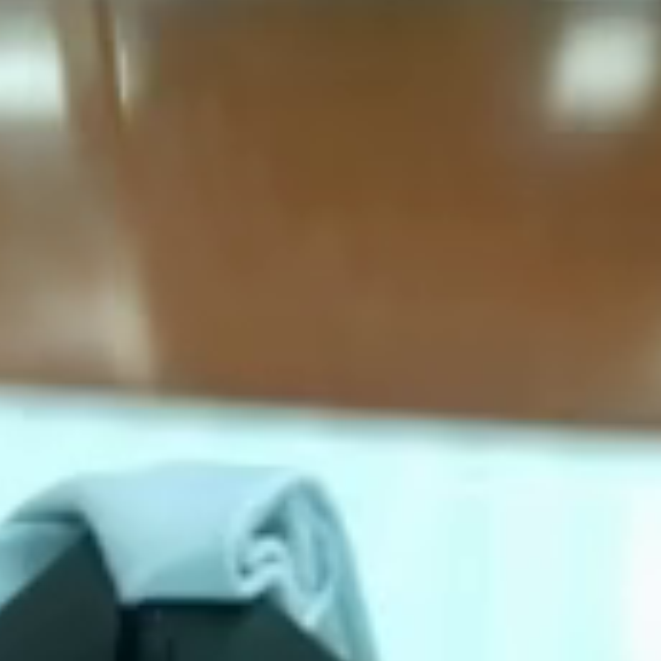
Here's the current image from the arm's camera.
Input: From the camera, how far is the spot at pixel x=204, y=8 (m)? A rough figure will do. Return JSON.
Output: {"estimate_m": 1.26}
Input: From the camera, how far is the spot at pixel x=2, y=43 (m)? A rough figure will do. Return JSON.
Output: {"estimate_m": 1.23}
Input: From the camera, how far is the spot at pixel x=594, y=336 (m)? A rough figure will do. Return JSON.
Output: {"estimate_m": 0.96}
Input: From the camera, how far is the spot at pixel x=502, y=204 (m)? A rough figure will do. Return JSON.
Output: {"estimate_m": 1.05}
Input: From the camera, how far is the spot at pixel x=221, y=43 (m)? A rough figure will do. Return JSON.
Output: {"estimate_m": 1.22}
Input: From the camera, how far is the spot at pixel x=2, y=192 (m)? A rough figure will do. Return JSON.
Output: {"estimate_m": 1.09}
